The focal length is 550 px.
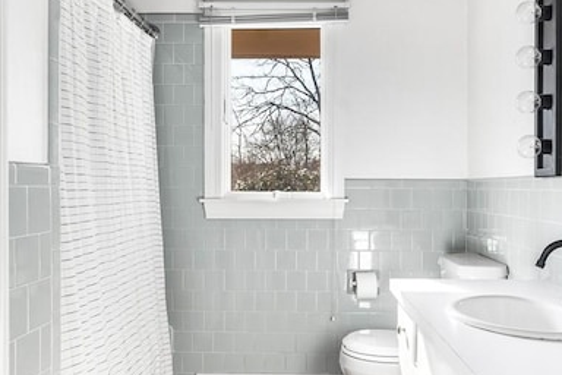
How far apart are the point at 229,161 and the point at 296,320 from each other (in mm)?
973

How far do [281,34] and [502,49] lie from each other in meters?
1.22

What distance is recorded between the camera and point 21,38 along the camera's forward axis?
137cm

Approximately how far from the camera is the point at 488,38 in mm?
2701

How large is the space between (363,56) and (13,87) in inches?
83.8

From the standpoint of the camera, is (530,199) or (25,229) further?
(530,199)

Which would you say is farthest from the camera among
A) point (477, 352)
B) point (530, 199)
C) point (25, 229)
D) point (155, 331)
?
point (155, 331)

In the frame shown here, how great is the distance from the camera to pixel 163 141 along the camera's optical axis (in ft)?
10.2

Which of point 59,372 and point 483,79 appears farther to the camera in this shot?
point 483,79

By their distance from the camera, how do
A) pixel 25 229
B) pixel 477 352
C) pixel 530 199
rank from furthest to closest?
pixel 530 199 → pixel 25 229 → pixel 477 352

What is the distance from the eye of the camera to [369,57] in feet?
10.1

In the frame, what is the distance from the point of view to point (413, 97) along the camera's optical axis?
3.08 m

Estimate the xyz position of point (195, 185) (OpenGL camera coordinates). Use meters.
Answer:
(-0.48, 0.01, -3.11)

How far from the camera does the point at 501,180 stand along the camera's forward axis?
251 centimetres

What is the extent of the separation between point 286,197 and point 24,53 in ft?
6.12

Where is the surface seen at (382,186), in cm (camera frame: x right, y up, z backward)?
(57, 0, -308)

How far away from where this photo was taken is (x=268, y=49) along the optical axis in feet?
10.3

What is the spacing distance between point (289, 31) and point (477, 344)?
234cm

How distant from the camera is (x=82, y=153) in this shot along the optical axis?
1.99m

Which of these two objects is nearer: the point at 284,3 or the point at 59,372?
the point at 59,372

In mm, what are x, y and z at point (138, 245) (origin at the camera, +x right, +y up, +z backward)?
(-650, -265, -2532)

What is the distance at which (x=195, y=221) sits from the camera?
3.11m

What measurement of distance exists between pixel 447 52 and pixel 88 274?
223cm
